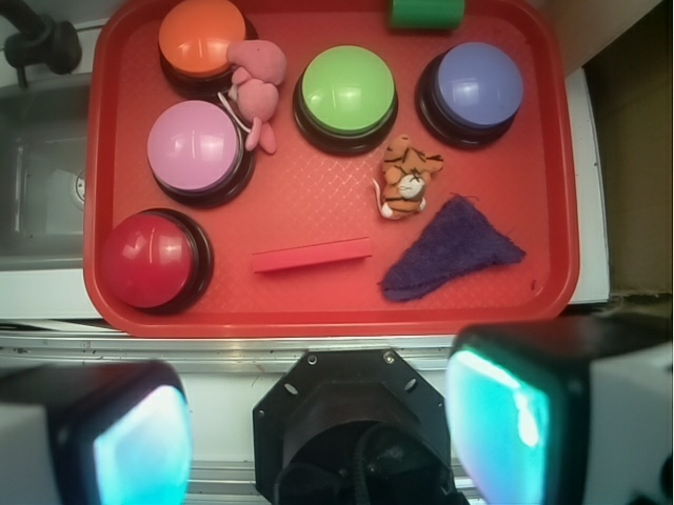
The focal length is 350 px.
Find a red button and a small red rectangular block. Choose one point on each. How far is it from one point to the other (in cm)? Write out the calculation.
Red button: at (154, 259), depth ≈ 24.7 cm
Small red rectangular block: at (311, 255), depth ≈ 26.2 cm
Difference across the image ≈ 11.3 cm
Depth difference = 26.2 − 24.7 = 1.5 cm
Straight-line distance = √(difference across the image² + depth difference²) = √(11.3² + 1.5²) = 11.4 cm
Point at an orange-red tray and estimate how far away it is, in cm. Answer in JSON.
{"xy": [547, 158], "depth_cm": 29.8}
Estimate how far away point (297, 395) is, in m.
0.26
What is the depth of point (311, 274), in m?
0.29
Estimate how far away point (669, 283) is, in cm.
26.2
